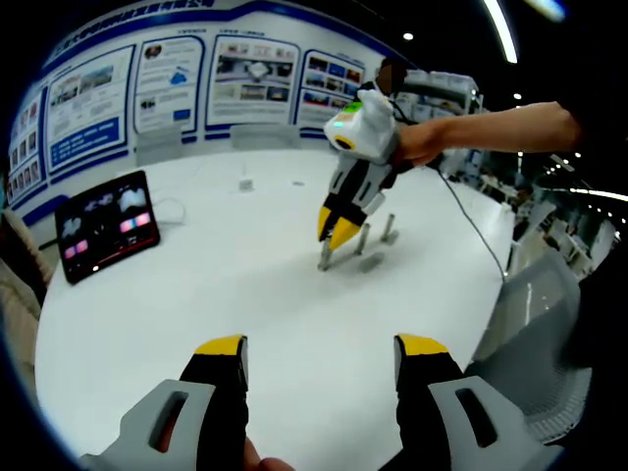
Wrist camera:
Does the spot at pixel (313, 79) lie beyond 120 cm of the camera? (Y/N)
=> Y.
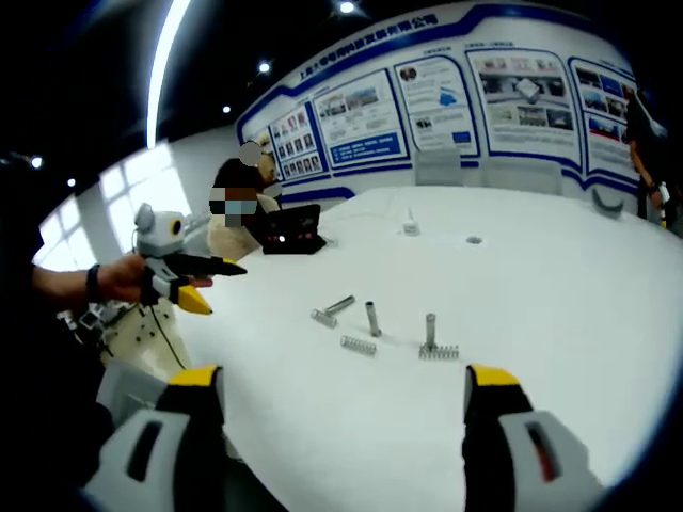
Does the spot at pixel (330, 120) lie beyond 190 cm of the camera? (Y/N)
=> Y.
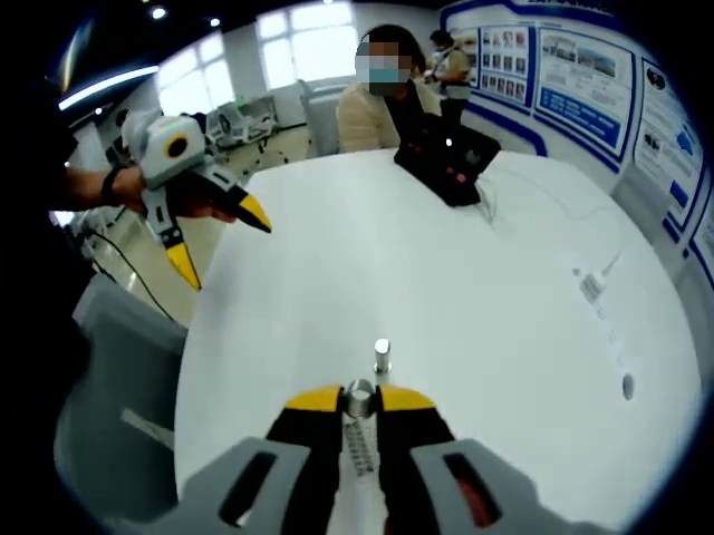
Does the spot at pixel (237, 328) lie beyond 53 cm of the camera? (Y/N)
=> N.
